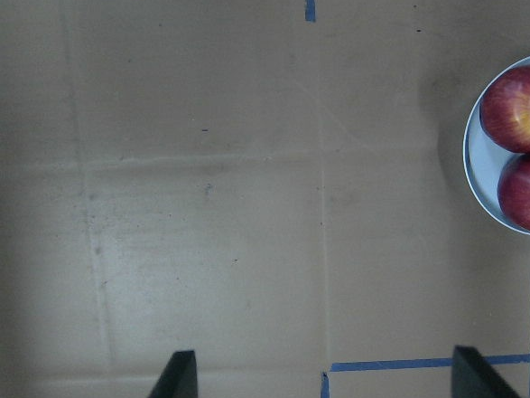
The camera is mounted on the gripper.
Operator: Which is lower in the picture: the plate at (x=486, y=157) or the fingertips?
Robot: the fingertips
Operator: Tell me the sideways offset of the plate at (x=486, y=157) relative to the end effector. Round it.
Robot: 19 cm right
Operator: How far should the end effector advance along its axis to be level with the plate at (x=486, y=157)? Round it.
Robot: 28 cm
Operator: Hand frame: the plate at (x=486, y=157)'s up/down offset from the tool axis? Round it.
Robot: 8 cm up
